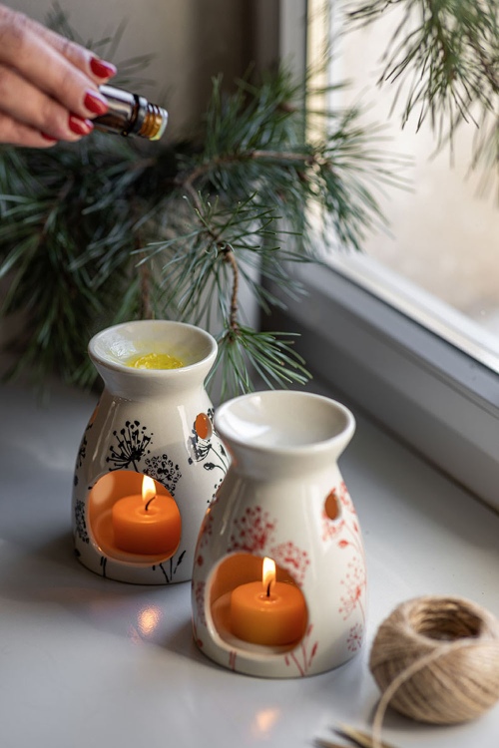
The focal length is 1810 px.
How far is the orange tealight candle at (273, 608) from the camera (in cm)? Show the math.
Edge pixels: (267, 557), (267, 646)
Actual size ≈ 4.3 cm
Size in the image = 646 − 557 = 89 px
Depth = focal length × actual size ÷ size in the image = 1810 × 4.3 ÷ 89 = 87.4 cm
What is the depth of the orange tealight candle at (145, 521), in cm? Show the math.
Edge pixels: (146, 476), (146, 556)
Actual size ≈ 4.2 cm
Size in the image = 556 − 476 = 80 px
Depth = focal length × actual size ÷ size in the image = 1810 × 4.2 ÷ 80 = 95.0 cm
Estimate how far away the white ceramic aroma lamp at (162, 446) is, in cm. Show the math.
Edge pixels: (170, 321), (139, 585)
Actual size ≈ 13.8 cm
Size in the image = √((170 − 139)² + (585 − 321)²) = 266 px
Depth = focal length × actual size ÷ size in the image = 1810 × 13.8 ÷ 266 = 93.9 cm
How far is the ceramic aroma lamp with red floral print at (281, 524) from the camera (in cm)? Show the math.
Edge pixels: (280, 390), (280, 679)
Actual size ≈ 13.9 cm
Size in the image = 679 − 390 = 289 px
Depth = focal length × actual size ÷ size in the image = 1810 × 13.9 ÷ 289 = 87.1 cm
